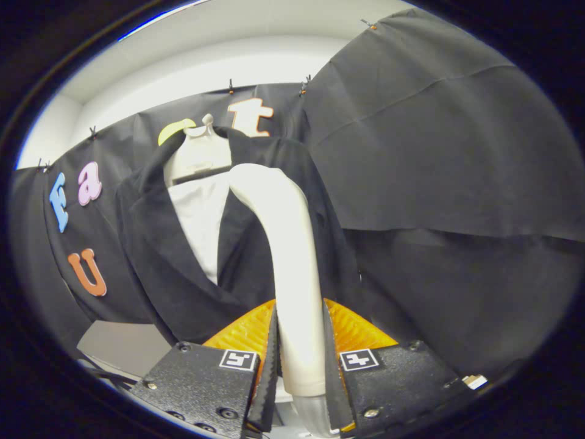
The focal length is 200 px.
- 3D distance between the garment steamer at (289, 262) and the pale mannequin form at (195, 155) (millimetres): 309
- point (209, 239) depth (from camera) (millimetres): 304
- the black jacket at (152, 256) depth estimate (millimetres): 268
